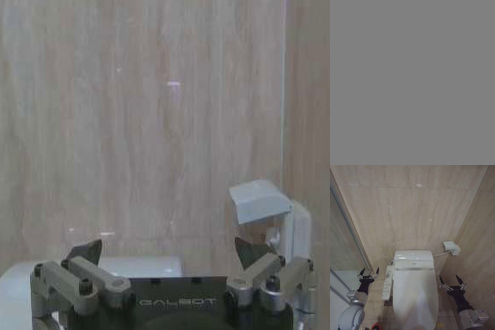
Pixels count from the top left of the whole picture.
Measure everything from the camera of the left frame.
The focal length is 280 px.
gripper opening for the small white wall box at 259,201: 0.100 metres
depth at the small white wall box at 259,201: 0.578 metres
